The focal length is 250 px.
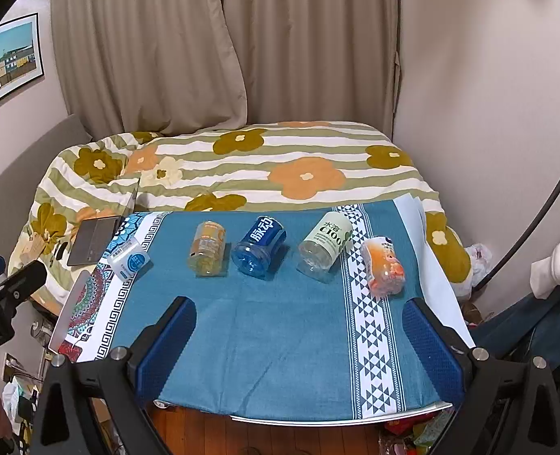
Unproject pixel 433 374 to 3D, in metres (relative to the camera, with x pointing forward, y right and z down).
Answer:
(0.072, 0.059, 0.058)

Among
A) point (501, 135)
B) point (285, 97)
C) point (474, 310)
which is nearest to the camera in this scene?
point (501, 135)

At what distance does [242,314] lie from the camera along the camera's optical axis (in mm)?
365

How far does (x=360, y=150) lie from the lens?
1.072 m

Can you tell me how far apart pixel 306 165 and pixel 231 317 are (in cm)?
76.2

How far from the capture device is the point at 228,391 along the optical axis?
0.908ft

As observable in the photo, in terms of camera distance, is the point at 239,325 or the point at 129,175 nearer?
the point at 239,325

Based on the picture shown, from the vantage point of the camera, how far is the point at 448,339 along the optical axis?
0.071 metres

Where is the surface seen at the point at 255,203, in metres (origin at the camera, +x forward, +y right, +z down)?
(0.862, -0.085, -0.084)

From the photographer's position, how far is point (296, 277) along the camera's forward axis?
40.8cm

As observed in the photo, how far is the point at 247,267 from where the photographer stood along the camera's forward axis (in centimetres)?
40.6

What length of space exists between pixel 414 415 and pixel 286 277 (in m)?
0.297

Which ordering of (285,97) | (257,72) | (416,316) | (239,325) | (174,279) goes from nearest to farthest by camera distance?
1. (416,316)
2. (239,325)
3. (174,279)
4. (257,72)
5. (285,97)

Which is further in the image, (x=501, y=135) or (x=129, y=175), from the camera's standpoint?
(x=129, y=175)

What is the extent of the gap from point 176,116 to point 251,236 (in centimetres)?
138.9

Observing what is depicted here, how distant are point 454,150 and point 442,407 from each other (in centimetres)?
96.6

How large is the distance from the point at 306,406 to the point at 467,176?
0.957m

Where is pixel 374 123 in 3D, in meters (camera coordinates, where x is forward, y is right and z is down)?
(1.438, 0.603, -0.676)

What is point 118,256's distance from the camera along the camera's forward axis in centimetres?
39.1

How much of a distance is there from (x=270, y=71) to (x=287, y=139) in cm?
50.8

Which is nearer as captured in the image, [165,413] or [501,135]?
[501,135]

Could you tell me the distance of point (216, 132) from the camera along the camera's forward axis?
51.28 inches

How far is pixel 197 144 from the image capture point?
120.7cm
